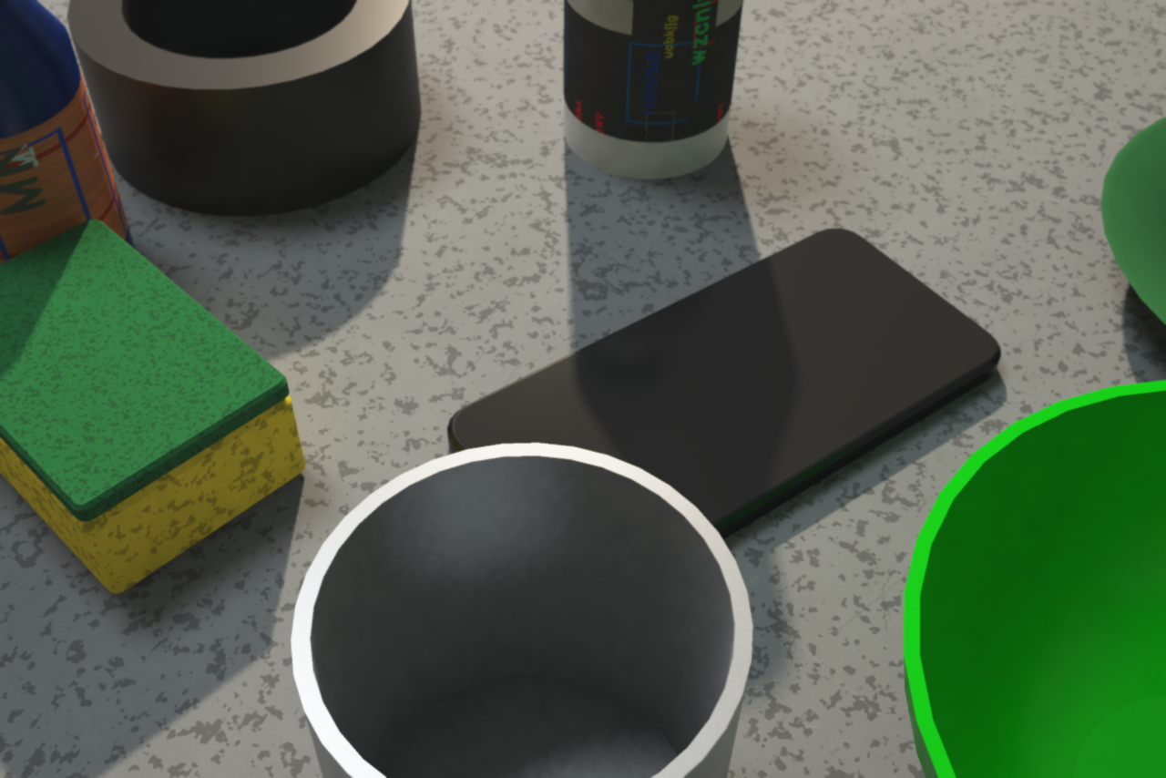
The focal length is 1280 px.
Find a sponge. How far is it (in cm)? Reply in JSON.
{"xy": [131, 406], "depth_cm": 30.9}
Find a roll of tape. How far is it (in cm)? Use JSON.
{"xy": [253, 107], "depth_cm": 38.6}
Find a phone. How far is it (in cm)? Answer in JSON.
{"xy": [752, 379], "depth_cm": 35.7}
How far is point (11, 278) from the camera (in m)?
0.340
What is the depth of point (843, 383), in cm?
35.6
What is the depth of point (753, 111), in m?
0.460
